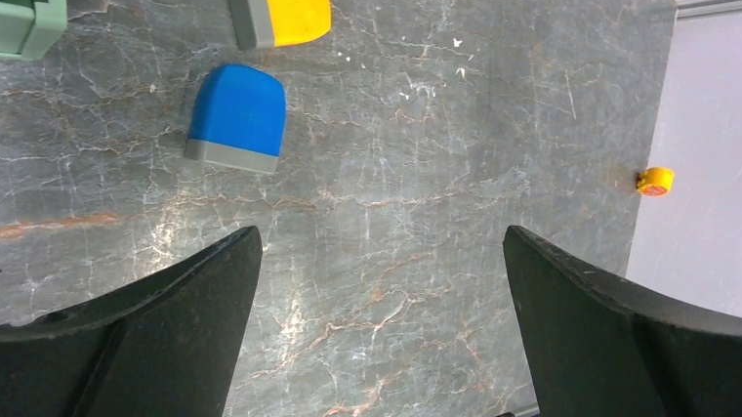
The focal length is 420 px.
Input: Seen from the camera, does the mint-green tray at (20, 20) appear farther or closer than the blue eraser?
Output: Closer.
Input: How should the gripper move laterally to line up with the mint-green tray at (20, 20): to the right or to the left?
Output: Left.
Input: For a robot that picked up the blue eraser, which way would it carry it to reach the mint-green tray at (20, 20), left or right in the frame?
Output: Left.
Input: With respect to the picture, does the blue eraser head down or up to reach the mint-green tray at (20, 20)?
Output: Up.
